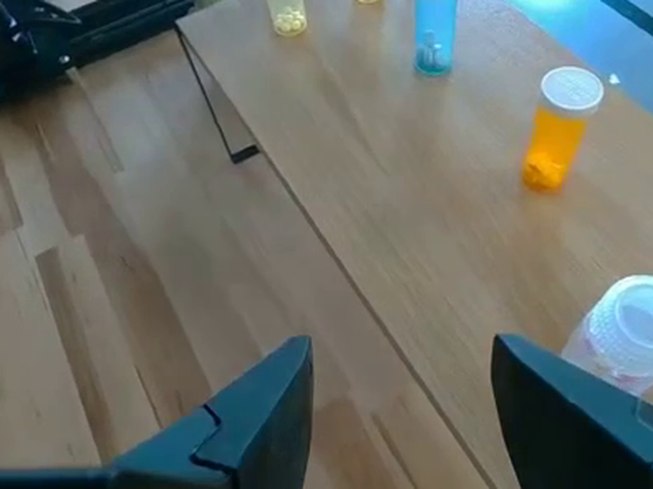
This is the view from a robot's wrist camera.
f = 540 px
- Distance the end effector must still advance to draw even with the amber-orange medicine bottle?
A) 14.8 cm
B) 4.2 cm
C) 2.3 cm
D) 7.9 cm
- A)
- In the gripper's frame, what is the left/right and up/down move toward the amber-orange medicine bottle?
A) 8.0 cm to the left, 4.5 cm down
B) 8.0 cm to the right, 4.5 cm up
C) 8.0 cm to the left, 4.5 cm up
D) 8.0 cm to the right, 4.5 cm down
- B)
